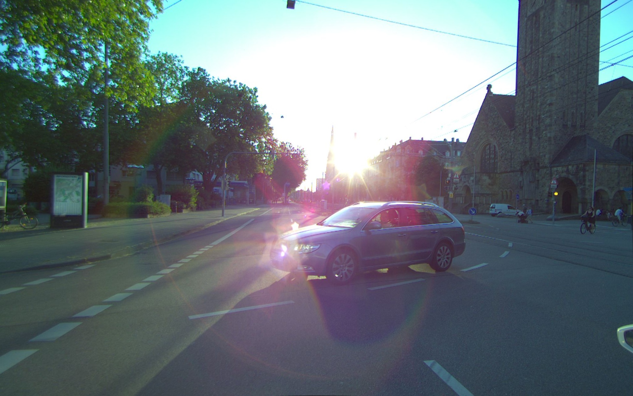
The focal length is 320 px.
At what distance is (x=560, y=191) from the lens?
46.0 m

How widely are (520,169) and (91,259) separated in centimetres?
5490

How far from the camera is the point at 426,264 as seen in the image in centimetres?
785

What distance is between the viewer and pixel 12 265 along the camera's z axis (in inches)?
280

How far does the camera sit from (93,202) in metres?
24.6

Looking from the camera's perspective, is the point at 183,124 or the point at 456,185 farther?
the point at 456,185

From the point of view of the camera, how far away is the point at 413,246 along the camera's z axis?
6831mm

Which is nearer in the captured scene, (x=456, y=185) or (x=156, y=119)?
(x=156, y=119)

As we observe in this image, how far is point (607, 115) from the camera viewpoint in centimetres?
4730

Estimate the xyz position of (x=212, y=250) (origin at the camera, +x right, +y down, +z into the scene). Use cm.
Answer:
(-324, 147, 993)

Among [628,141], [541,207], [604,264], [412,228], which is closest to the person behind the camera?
[412,228]

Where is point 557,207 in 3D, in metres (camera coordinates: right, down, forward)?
(32.86, 0.88, 44.68)

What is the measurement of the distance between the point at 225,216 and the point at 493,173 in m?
47.1

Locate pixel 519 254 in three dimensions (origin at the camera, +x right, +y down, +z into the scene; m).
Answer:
(6.03, 1.55, 9.75)

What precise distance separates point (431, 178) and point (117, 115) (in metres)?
57.7

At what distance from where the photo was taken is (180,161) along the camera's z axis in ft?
155

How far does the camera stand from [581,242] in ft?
44.0

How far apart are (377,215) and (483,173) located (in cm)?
5343

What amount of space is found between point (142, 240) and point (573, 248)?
1490 centimetres

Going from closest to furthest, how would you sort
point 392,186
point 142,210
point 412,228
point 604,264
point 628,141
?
1. point 412,228
2. point 604,264
3. point 142,210
4. point 628,141
5. point 392,186

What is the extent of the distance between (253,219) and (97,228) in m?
10.5

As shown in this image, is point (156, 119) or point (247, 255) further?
point (156, 119)

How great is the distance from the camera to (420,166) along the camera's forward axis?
230 feet
